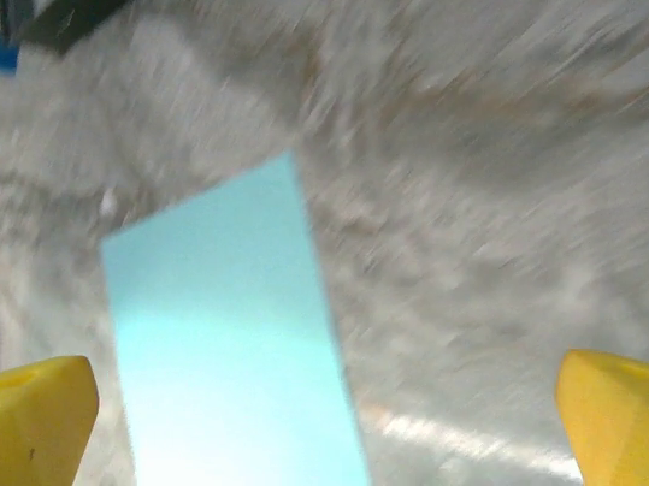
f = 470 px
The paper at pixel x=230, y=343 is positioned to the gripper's left.
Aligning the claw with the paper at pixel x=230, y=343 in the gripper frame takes 5.2 cm left and 11.4 cm down.
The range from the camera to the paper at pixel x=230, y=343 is 26.3 cm.
